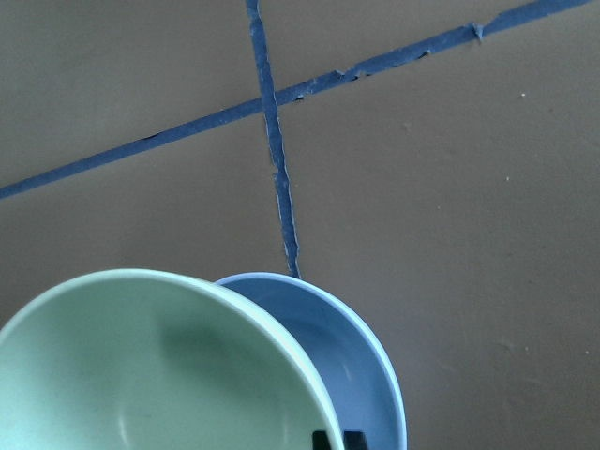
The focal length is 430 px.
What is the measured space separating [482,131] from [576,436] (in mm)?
158

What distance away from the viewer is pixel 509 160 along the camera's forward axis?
8.93 inches

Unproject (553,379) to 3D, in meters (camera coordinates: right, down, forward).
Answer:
(0.124, 0.077, 0.213)

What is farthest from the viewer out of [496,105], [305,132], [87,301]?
[305,132]

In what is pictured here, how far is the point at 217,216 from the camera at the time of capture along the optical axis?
29.2 cm

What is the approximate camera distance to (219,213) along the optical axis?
11.47 inches

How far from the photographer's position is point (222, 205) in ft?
0.954

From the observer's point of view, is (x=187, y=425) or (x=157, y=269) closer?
(x=187, y=425)

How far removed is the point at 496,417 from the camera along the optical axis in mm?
221

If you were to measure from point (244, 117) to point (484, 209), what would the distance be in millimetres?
160

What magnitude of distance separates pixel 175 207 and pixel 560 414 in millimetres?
257

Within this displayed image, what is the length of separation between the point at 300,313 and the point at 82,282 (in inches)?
4.83

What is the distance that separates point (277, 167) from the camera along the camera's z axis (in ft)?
0.911

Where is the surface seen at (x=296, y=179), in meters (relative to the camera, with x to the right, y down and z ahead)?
(-0.003, -0.028, 0.272)

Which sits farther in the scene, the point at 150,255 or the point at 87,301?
the point at 150,255

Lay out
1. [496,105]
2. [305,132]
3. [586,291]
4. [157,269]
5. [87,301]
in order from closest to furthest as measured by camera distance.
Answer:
1. [87,301]
2. [586,291]
3. [496,105]
4. [305,132]
5. [157,269]

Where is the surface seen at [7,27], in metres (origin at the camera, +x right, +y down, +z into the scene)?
(-0.267, -0.178, 0.391)

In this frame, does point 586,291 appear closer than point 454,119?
Yes

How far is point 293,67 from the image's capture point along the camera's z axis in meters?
0.278

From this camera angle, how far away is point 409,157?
246mm

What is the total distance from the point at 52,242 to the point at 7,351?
0.194 meters

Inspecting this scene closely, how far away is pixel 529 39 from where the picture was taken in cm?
22.7

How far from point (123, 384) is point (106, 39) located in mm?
273
